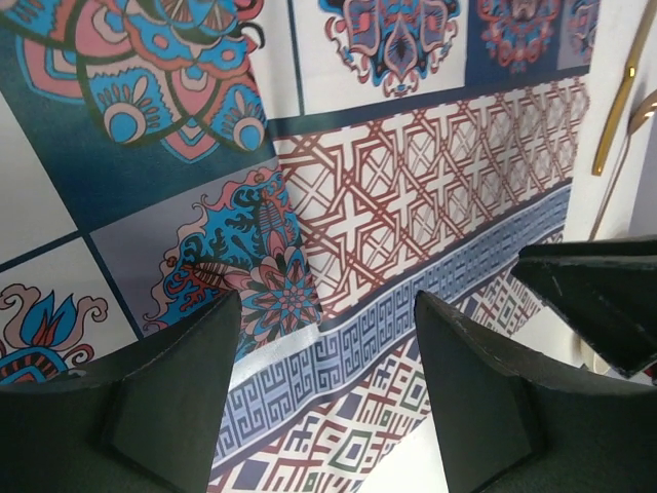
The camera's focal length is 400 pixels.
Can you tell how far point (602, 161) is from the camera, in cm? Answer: 38.7cm.
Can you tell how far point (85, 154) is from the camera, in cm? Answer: 10.9cm.
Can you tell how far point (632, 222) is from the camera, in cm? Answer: 57.9cm.
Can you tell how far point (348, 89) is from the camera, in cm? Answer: 16.3cm.
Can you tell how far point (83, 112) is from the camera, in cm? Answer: 10.7cm.
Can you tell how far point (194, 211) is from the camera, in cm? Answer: 13.4cm.
